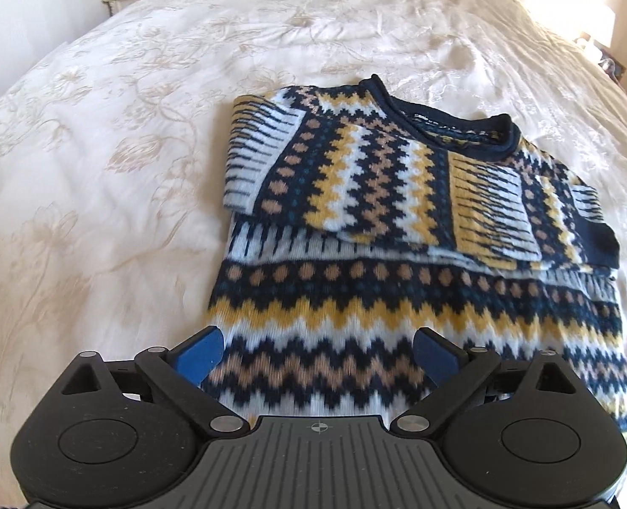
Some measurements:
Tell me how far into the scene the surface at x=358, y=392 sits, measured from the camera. Around 16.6 cm.
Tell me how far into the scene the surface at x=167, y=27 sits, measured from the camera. Around 40.2 cm.
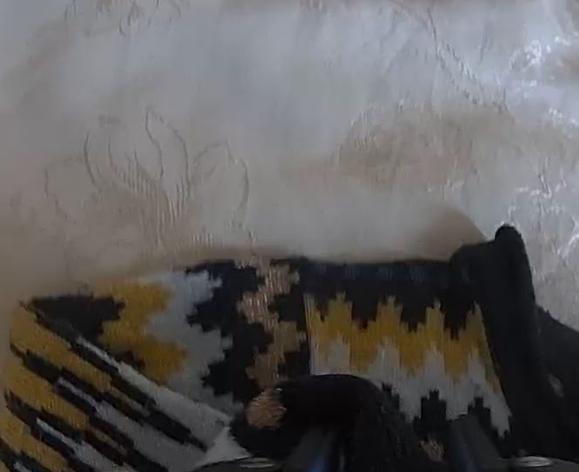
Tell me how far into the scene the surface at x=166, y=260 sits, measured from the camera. Around 19.3 cm.
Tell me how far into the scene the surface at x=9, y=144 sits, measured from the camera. Around 19.7 cm.
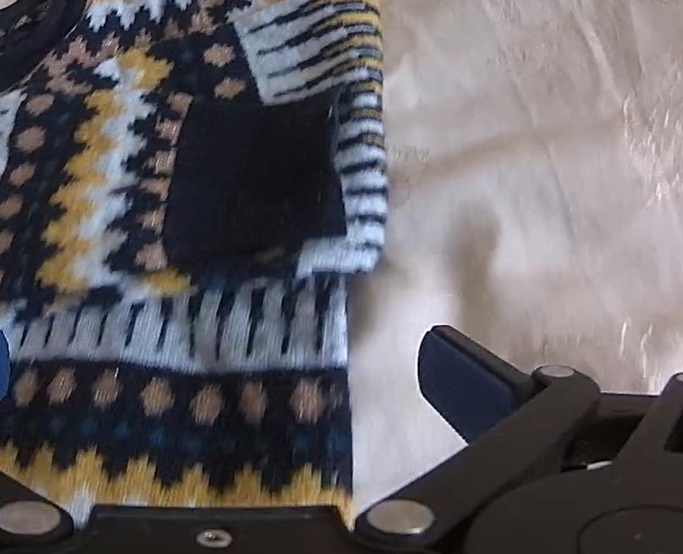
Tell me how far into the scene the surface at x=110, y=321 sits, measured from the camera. Around 20.7 cm.
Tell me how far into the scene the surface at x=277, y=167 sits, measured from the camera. Around 21.9 cm.
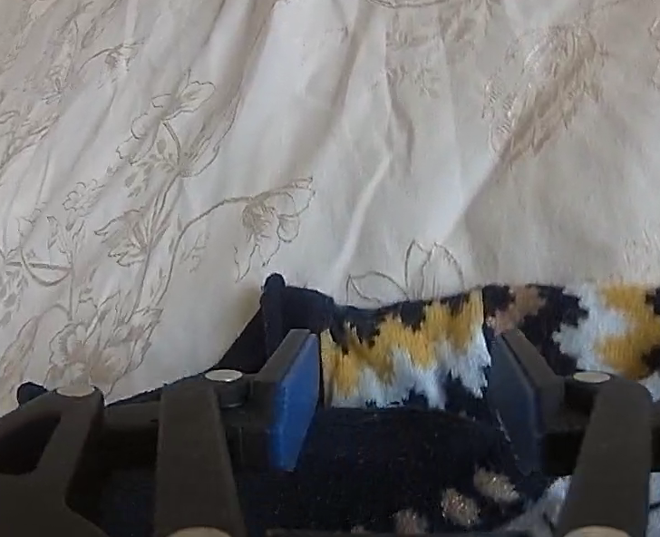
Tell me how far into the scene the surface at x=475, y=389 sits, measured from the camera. Around 19.8 cm.
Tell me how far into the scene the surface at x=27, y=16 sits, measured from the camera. Around 69.5 cm.
